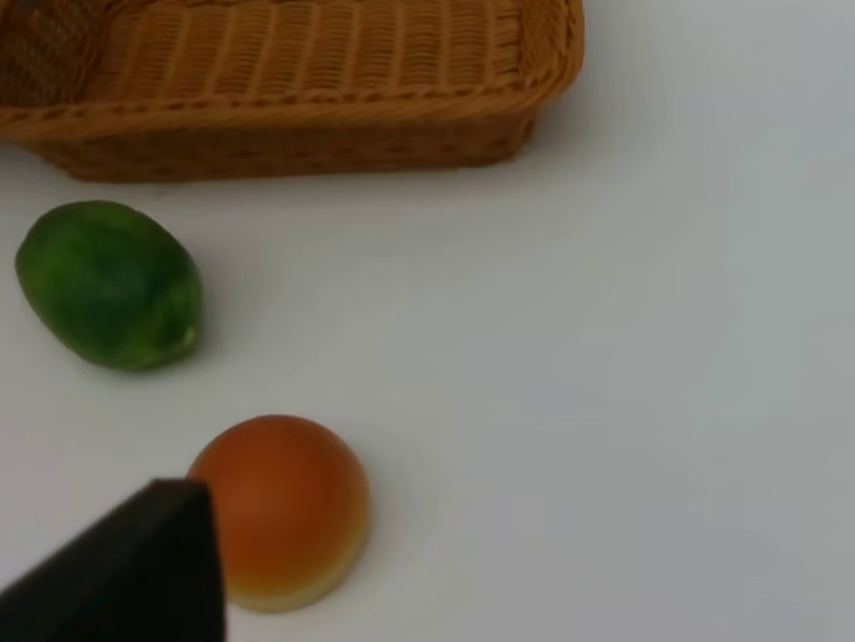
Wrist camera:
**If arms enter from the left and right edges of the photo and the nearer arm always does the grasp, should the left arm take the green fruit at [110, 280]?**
Yes.

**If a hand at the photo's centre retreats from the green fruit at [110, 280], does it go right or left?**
Right.

